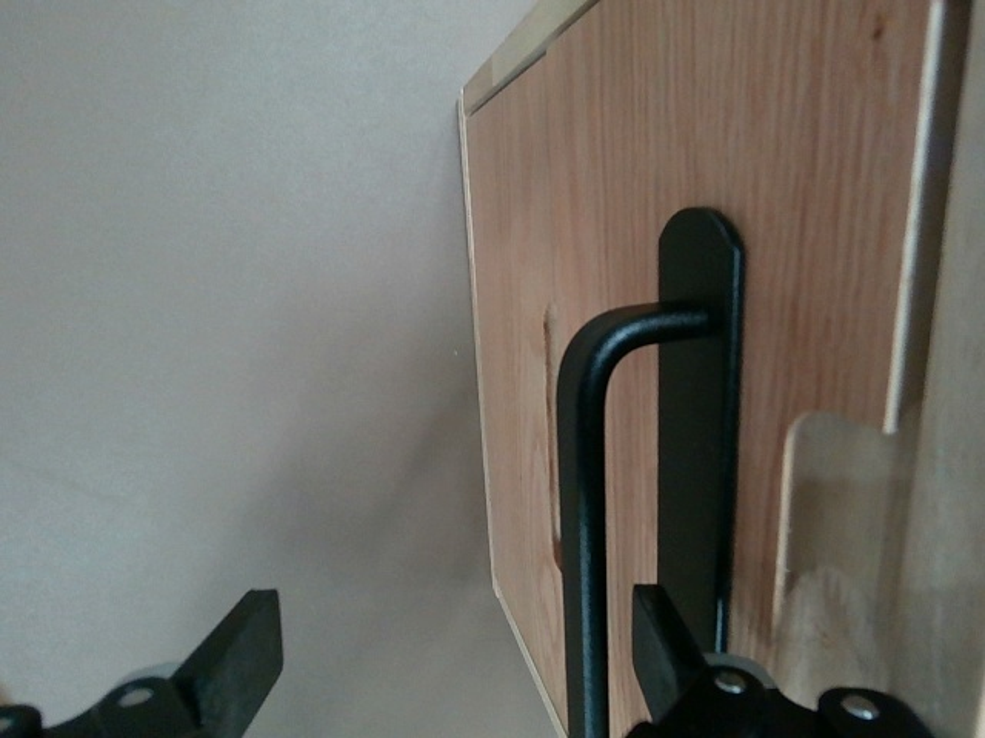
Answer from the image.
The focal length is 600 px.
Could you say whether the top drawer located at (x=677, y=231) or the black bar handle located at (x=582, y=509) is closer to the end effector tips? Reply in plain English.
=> If you compare the top drawer located at (x=677, y=231) and the black bar handle located at (x=582, y=509), the one nearest the gripper jaws is the black bar handle.
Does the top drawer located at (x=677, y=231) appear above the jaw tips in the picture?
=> Yes.
